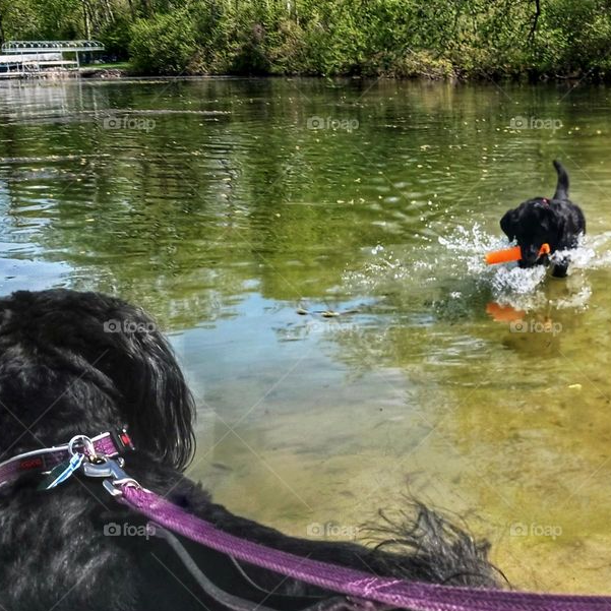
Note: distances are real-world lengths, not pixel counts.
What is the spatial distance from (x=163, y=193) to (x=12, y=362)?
31.8 feet

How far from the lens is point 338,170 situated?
13.2 meters

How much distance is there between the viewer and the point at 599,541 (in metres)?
3.45

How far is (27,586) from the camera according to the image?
190 centimetres

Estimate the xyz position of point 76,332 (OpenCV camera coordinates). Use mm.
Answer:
(-656, 79, 2326)

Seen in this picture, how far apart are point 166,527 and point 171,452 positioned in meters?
0.78

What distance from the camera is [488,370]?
17.4ft

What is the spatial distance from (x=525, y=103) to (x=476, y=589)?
24.7 metres

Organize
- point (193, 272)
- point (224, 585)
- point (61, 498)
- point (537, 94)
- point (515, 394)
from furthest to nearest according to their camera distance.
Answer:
point (537, 94) > point (193, 272) > point (515, 394) > point (61, 498) > point (224, 585)

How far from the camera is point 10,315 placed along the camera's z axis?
2.33 meters

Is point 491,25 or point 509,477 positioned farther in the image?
point 491,25

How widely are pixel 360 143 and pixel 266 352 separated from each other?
11.3 meters

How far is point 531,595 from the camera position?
125cm

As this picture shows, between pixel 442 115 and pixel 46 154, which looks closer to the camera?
pixel 46 154

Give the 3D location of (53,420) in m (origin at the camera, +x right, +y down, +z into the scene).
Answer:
(-0.68, 0.31, 2.19)

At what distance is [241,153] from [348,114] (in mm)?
7391

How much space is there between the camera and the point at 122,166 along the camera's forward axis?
14.2 meters

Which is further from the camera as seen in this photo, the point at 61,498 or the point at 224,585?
the point at 61,498

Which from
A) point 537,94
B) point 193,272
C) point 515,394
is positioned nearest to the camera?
point 515,394

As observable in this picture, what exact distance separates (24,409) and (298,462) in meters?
2.14

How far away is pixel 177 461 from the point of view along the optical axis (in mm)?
2543

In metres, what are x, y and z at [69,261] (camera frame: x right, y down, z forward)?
(-2.27, -0.42, 7.82)

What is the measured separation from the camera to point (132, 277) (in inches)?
288
